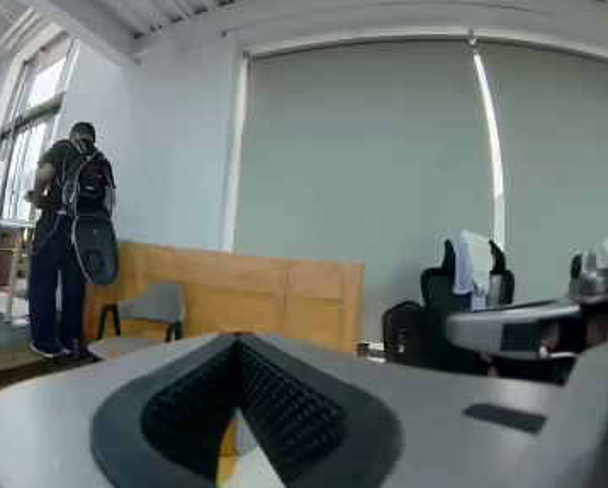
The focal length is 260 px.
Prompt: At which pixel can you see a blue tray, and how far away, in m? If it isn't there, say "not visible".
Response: not visible

